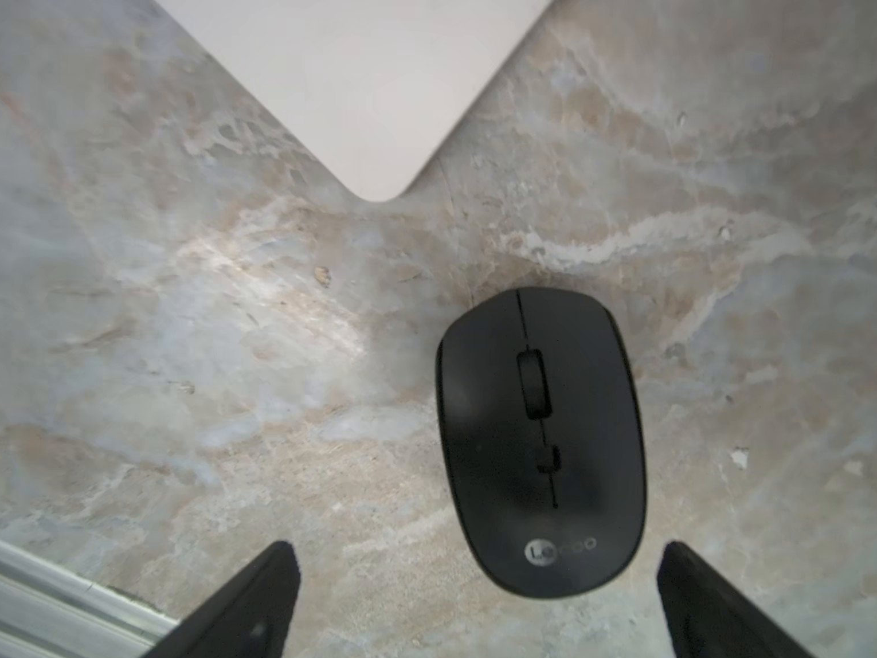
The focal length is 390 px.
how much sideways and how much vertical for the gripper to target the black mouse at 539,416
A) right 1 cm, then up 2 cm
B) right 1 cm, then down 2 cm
A

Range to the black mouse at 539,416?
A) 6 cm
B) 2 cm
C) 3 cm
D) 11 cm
D

